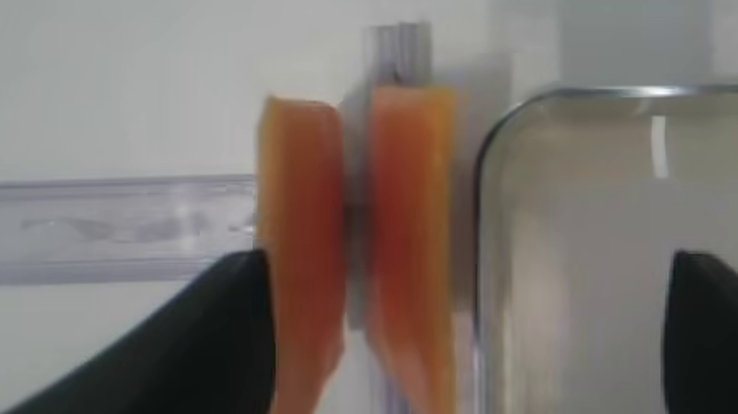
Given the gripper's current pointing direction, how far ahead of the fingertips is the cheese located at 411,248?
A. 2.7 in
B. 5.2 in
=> A
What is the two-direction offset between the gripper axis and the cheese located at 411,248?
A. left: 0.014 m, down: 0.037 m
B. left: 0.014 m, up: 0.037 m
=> A
